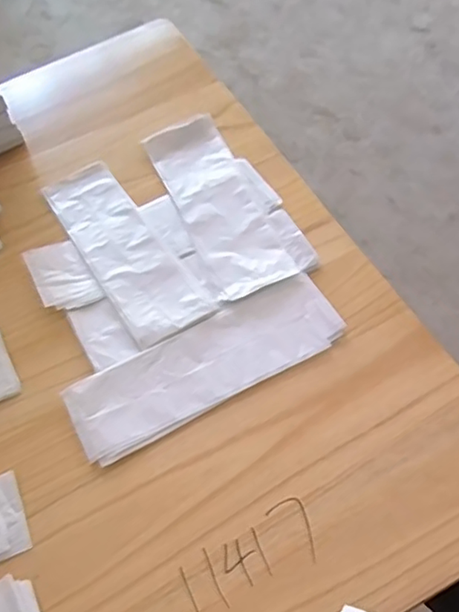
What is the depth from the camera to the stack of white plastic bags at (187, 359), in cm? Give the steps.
Opposite edges: (75, 433), (327, 299)
Physical span across the line of sight ≈ 26.8 cm
Span in the image = √((327 − 75)² + (433 − 299)²) = 285 px
Focal length ≈ 590 px
Distance from the camera = focal length × physical span ÷ span in the image = 590 × 26.8 ÷ 285 = 55.5 cm
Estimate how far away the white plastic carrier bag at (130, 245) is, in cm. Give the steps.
Opposite edges: (78, 172), (182, 330)
Physical span across the line of sight ≈ 19.7 cm
Span in the image = √((182 − 78)² + (330 − 172)²) = 189 px
Distance from the camera = focal length × physical span ÷ span in the image = 590 × 19.7 ÷ 189 = 61.5 cm
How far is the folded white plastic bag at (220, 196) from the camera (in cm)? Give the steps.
Opposite edges: (179, 124), (261, 289)
Physical span across the line of sight ≈ 19.7 cm
Span in the image = √((261 − 179)² + (289 − 124)²) = 184 px
Distance from the camera = focal length × physical span ÷ span in the image = 590 × 19.7 ÷ 184 = 63.2 cm
